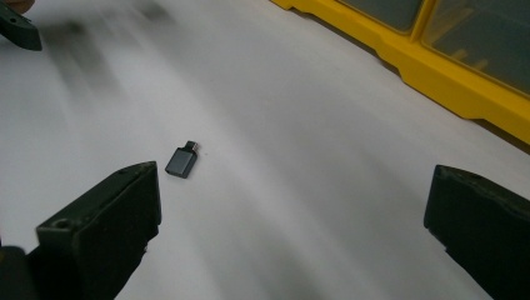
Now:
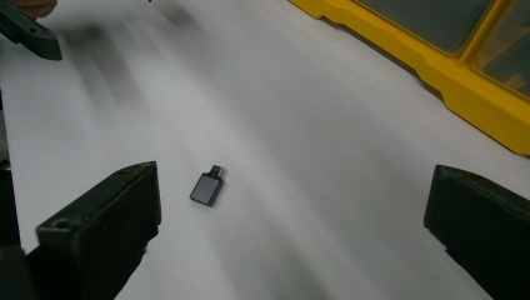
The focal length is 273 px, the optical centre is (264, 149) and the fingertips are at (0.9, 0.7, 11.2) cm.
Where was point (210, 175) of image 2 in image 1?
[185, 149]
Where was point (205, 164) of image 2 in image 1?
[180, 139]
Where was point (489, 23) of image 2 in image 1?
[431, 0]
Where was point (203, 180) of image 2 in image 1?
[177, 154]
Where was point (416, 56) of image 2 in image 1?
[374, 37]
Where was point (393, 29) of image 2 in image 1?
[353, 13]
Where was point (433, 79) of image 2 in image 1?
[390, 56]
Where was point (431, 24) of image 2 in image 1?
[384, 5]
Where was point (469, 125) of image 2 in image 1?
[422, 96]
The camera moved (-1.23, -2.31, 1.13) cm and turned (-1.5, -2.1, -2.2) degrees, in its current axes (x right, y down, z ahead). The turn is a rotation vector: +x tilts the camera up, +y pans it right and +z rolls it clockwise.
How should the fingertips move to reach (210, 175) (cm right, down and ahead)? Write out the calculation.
In image 1: (185, 149)
Lens distortion: small
With the camera's turn undone = (185, 149) rotated by (1.5, 2.1, 2.2) degrees = (196, 139)
Parallax in y = 139 − 175 = -36 px
Pixels from centre = 139 − 149 = -10 px
Depth = (focal length × move down − pixels from centre × move ahead) ÷ parallax = (273 × (-2.31) − (-10) × 1.13) ÷ (-36) = (-630.63 − (-11.3)) ÷ (-36) = -619.33 ÷ (-36) = 17.2 cm
Right of the camera = (x − centre x) × depth ÷ focal length = (210 − 264) × 17.2 ÷ 273 = -3.4 cm
Down from the camera = (y − centre y) × depth ÷ focal length = (175 − 149) × 17.2 ÷ 273 = 1.6 cm
From the fingertips = (right, down, depth) − fingertips = (-3.4, 1.6, 17.2) − (0.9, 0.7, 11.2) = (-4.3, 0.9, 6.0) cm
Between the fingers? no
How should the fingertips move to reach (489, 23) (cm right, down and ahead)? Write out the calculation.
In image 1: (431, 0)
Lens distortion: small
With the camera's turn undone = (431, 0) rotated by (1.5, 2.1, 2.2) degrees = (454, -6)
Parallax in x = 454 − 489 = -35 px
Pixels from centre = 454 − 264 = 190 px
Depth = (focal length × move right − pixels from centre × move ahead) ÷ parallax = (273 × (-1.23) − 190 × 1.13) ÷ (-35) = (-335.79 − 214.7) ÷ (-35) = -550.49 ÷ (-35) = 15.7 cm
Right of the camera ≈ 13.1 cm
Down from the camera ≈ -7.4 cm
From the fingertips = (right, down, depth) − fingertips = (13.1, -7.4, 15.7) − (0.9, 0.7, 11.2) = (12.2, -8.1, 4.5) cm
Between the fingers? no
